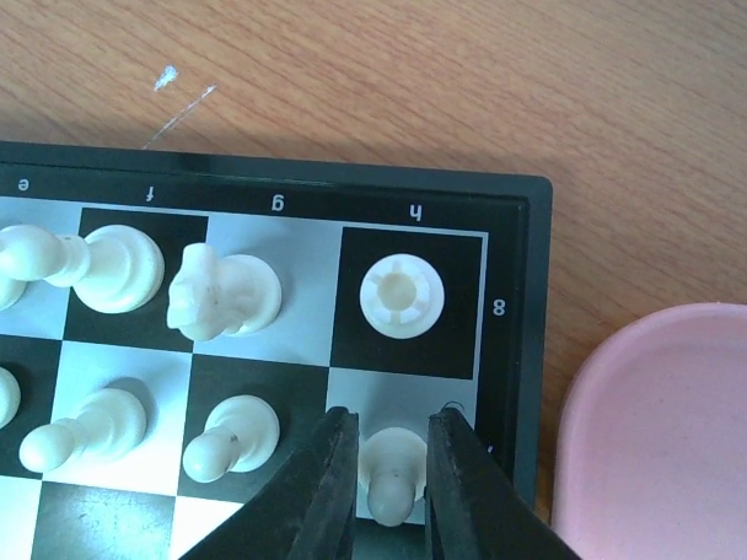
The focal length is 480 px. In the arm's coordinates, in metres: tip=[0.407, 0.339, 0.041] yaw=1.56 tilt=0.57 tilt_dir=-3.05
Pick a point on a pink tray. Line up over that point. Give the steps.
Pink tray: pixel (671, 456)
Going straight down, the gripper lands at: (400, 425)
Error right in the image ≈ 0.064 m
Error up in the image ≈ -0.008 m
Image right, in the arm's axes = (cos(yaw), sin(yaw)) = (cos(1.56), sin(1.56)) = (0.011, 1.000)
Image up, in the arm's axes = (-sin(yaw), cos(yaw)) = (-1.000, 0.011)
Move = error right × image right + error up × image up = 0.064 × (0.011, 1.000) + (-0.008) × (-1.000, 0.011) = (0.009, 0.064) m
Goal = tip + move = (0.407, 0.339) + (0.009, 0.064) = (0.416, 0.403) m
Distance to move = √(0.009² + 0.064²) = 0.065 m
Lined up to begin with (within 0.02 m)? 0.065 ≥ 0.02, so no
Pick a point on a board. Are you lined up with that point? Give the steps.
Board: pixel (320, 221)
Going straight down, the gripper lands at: (400, 425)
Error right in the image ≈ -0.018 m
Error up in the image ≈ 0.045 m
Image right, in the arm's axes = (cos(yaw), sin(yaw)) = (cos(1.56), sin(1.56)) = (0.011, 1.000)
Image up, in the arm's axes = (-sin(yaw), cos(yaw)) = (-1.000, 0.011)
Move = error right × image right + error up × image up = -0.018 × (0.011, 1.000) + 0.045 × (-1.000, 0.011) = (-0.045, -0.018) m
Goal = tip + move = (0.407, 0.339) + (-0.045, -0.018) = (0.362, 0.321) m
Distance to move = √((-0.045)² + (-0.018)²) = 0.048 m
Lined up (within 0.02 m)? 0.048 ≥ 0.02, so no
